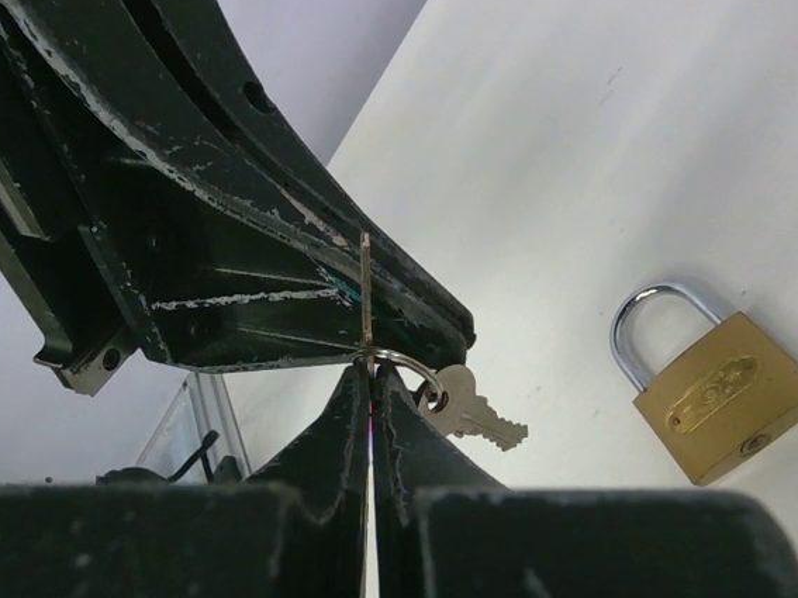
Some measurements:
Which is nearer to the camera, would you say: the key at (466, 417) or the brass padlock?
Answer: the key
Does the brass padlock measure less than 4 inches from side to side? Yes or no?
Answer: yes
